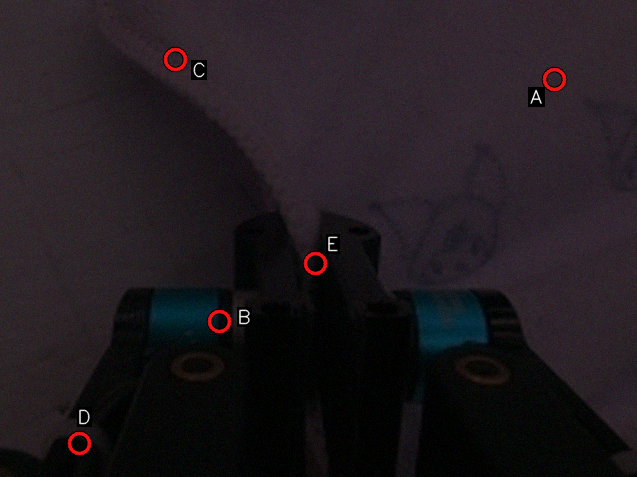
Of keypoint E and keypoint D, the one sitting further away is keypoint E.
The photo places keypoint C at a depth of 118 mm.
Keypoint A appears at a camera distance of 164 mm.
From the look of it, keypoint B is 80 mm from the camera.
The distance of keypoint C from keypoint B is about 60 mm.
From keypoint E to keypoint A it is 100 mm.
